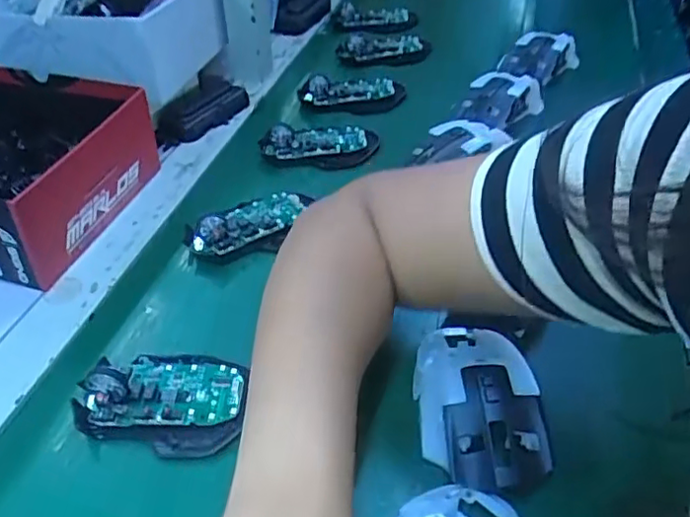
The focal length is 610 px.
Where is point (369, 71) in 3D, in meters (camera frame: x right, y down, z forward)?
(0.027, -0.213, 0.702)

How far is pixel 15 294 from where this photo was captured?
477mm

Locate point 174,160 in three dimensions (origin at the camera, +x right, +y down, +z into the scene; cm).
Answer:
(-17.6, -10.1, 61.5)

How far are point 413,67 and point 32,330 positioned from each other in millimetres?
520

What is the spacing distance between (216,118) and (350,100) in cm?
14.8

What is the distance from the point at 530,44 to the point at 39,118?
1.694 feet

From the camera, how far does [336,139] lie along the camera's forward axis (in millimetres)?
606

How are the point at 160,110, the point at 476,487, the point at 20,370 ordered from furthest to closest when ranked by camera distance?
the point at 160,110 > the point at 20,370 > the point at 476,487

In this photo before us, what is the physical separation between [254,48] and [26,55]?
0.252 m

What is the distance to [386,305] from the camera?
13.29 inches

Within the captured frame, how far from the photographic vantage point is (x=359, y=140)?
60.4cm

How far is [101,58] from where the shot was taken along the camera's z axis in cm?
61.0

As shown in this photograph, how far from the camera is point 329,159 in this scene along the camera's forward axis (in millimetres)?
589

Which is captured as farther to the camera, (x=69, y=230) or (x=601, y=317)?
(x=69, y=230)

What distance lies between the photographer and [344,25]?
0.861 metres

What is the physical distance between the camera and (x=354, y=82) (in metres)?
0.689

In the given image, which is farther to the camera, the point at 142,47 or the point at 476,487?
the point at 142,47

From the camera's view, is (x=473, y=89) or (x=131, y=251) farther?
(x=473, y=89)

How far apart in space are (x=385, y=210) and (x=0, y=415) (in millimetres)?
282

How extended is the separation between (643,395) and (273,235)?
11.06 inches

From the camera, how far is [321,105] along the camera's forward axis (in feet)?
2.212

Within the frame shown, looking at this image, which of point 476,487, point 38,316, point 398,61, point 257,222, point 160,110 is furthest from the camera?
point 398,61

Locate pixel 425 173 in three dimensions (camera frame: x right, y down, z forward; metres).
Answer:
(0.047, -0.050, 0.367)
